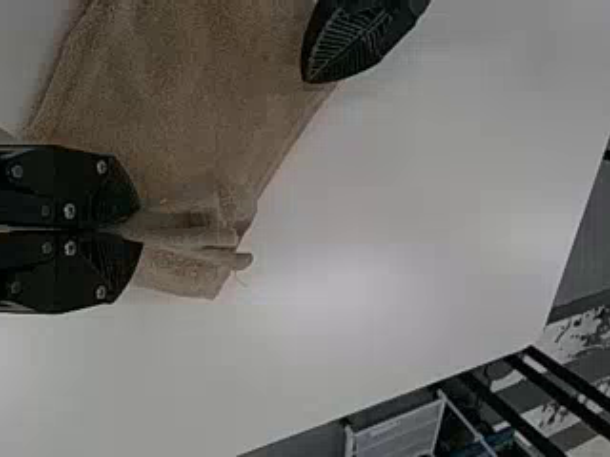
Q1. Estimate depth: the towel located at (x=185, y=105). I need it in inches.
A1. 11.3

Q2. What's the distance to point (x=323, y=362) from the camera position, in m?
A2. 0.472

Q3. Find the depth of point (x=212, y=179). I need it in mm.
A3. 317

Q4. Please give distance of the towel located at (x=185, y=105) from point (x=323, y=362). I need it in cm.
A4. 32.0

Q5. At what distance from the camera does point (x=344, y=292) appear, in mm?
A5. 445

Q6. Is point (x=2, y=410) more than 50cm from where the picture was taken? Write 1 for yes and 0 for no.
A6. 0

